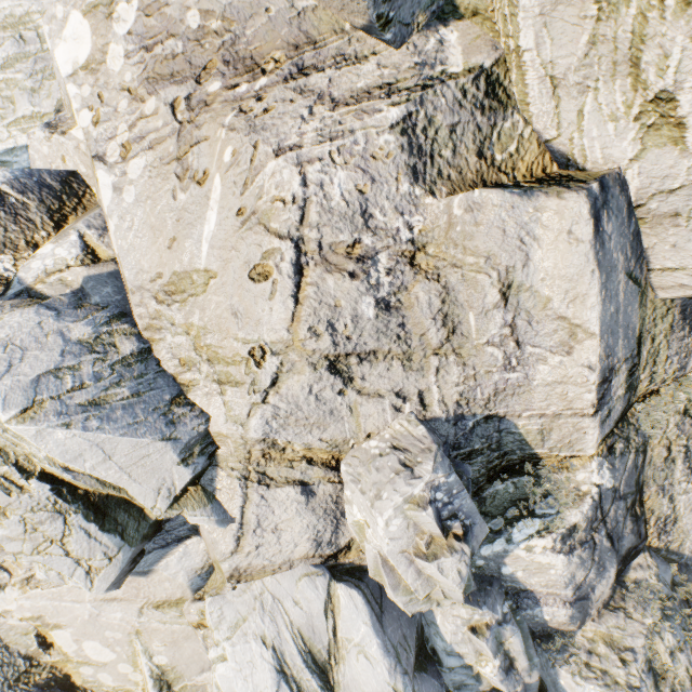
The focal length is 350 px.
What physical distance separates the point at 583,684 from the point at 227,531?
30.4 ft

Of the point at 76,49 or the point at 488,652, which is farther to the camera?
the point at 488,652

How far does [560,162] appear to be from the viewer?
6.06 meters

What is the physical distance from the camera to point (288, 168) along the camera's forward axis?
564 centimetres

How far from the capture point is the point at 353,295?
6254 mm

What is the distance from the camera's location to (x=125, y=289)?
7125 millimetres

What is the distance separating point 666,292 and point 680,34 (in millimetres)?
4515

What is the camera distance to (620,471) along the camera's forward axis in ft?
25.8

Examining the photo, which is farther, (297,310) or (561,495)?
(561,495)

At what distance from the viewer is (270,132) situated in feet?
18.7

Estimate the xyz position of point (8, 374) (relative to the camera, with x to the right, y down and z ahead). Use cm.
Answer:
(-597, 51, 612)

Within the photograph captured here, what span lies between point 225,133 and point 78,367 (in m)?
5.00

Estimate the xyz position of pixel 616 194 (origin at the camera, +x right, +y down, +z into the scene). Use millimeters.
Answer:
(4437, -2489, 5668)

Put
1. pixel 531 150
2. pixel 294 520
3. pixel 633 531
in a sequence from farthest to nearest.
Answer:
pixel 633 531
pixel 294 520
pixel 531 150

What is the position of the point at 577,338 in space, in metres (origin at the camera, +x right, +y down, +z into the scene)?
(4.20, -0.13, 6.27)

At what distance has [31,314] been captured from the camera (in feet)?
21.7

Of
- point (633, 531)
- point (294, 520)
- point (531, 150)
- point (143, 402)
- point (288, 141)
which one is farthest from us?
point (633, 531)

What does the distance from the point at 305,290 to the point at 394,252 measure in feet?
5.62

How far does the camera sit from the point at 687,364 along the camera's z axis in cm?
769

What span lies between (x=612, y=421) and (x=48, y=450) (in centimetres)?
1099

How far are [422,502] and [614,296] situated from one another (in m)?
5.05

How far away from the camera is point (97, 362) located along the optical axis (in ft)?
21.7

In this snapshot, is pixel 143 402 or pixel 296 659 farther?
pixel 296 659
